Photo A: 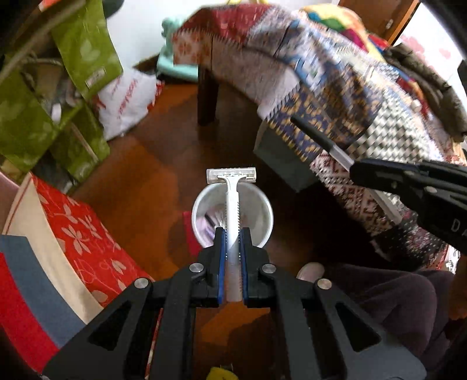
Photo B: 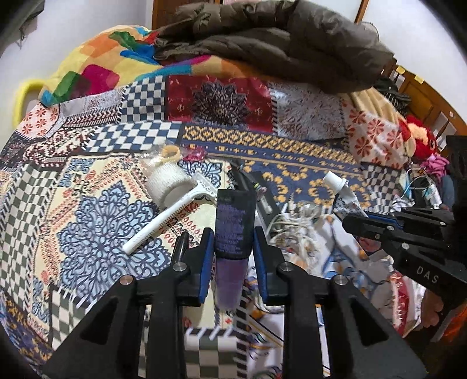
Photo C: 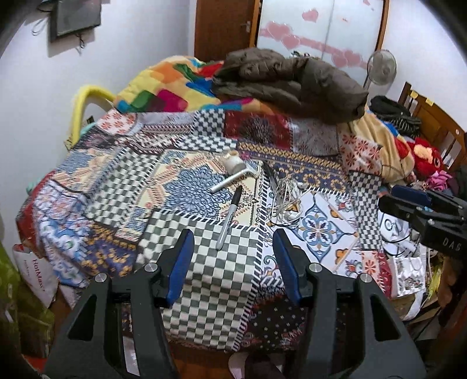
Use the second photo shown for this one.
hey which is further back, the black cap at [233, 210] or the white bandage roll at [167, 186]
the white bandage roll
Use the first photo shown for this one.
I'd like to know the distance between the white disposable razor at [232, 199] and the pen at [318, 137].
8.5 cm
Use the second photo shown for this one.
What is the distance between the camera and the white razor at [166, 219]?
14.0 cm
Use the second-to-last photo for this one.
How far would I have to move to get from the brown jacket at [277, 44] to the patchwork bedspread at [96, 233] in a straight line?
37.4 cm
